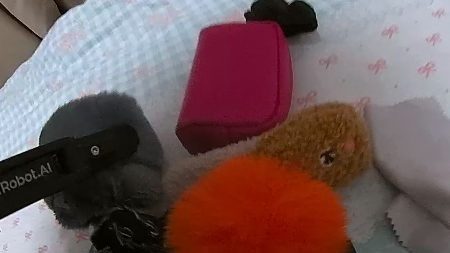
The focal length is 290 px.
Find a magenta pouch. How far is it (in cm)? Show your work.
Pixel: (239, 82)
Endpoints: (185, 91), (292, 82)
Size in pixels = √((292 - 185)² + (91 - 82)²) = 107 px
Physical size ≈ 7.1 cm
Distance from the camera = focal length · physical size / size in pixels = 290 · 7.1 / 107 = 19.2 cm
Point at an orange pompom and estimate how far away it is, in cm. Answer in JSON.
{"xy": [258, 251], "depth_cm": 8.3}
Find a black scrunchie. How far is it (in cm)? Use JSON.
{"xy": [281, 14], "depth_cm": 21.1}
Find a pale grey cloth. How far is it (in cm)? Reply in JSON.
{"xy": [440, 185], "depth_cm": 13.2}
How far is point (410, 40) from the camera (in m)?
0.20
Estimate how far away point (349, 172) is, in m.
0.14
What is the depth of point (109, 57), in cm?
32.1
